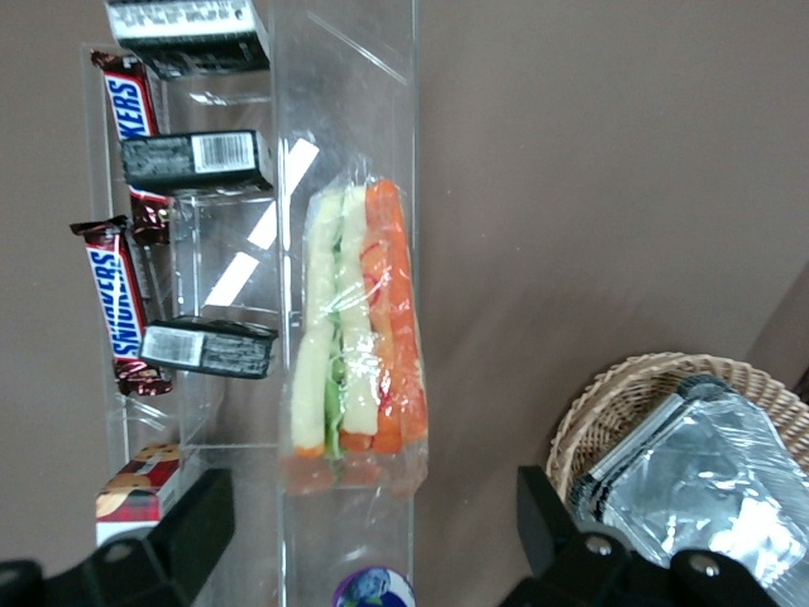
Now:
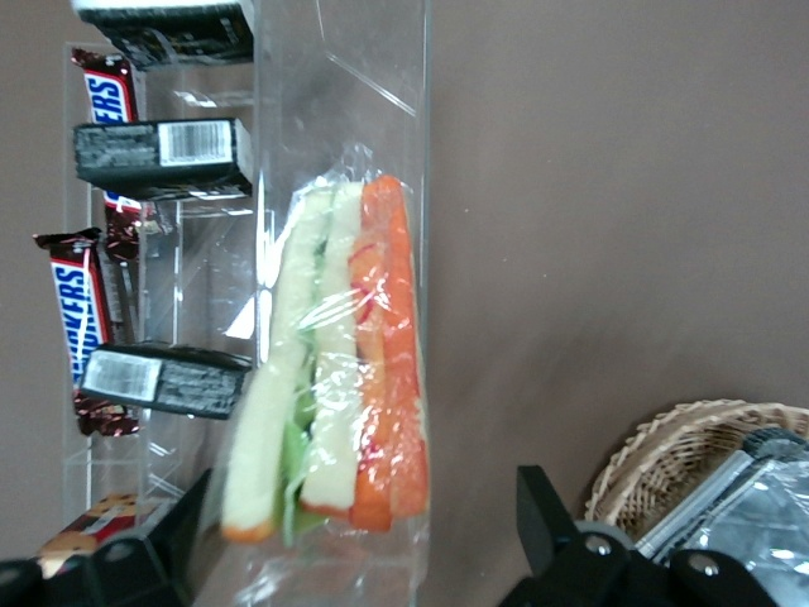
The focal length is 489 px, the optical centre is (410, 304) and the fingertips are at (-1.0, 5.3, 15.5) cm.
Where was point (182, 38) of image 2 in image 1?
[205, 58]
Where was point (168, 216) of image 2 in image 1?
[188, 205]
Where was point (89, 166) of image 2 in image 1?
[135, 174]
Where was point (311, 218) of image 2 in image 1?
[328, 221]
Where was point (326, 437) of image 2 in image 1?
[355, 388]
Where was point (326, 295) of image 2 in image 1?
[346, 284]
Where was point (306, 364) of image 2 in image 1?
[335, 337]
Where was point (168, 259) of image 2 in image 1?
[190, 243]
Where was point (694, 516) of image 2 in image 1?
[636, 447]
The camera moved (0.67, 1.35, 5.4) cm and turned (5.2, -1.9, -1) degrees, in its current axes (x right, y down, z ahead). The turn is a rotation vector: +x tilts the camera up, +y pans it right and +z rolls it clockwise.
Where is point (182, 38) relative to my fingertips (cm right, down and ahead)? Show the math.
In image 1: (205, 58)
Lens distortion: small
Corrected for the turn = (205, 58) rotated by (-5.2, 1.9, 1) degrees = (235, 111)
Shift in y = 111 - 38 = 73 px
Pixels from centre = 111 - 304 = -193 px
Depth = (focal length · move down - pixels from centre · move ahead) / shift = (489 · 1.35 - (-193) · 5.4) / 73 = (660.15 - (-1042.2)) / 73 = 1702.35 / 73 = 23.3 cm
Right of the camera ≈ -11.0 cm
Down from the camera ≈ -12.8 cm
From the fingertips = (right, down, depth) - fingertips = (-11.0, -12.8, 23.3) - (-1.0, 5.3, 15.5) = (-10.0, -18.1, 7.8) cm
Between the fingers? no
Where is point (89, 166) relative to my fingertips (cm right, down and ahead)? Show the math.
In image 1: (135, 174)
Lens distortion: small
Corrected for the turn = (135, 174) rotated by (-5.2, 1.9, 1) degrees = (163, 218)
Shift in x = 163 - 89 = 74 px
Pixels from centre = 163 - 410 = -247 px
Depth = (focal length · move right - pixels from centre · move ahead) / shift = (489 · 0.67 - (-247) · 5.4) / 74 = (327.63 - (-1333.8)) / 74 = 1661.43 / 74 = 22.5 cm
Right of the camera ≈ -15.0 cm
Down from the camera ≈ -6.4 cm
From the fingertips = (right, down, depth) - fingertips = (-15.0, -6.4, 22.5) - (-1.0, 5.3, 15.5) = (-14.0, -11.7, 7.0) cm
Between the fingers? no
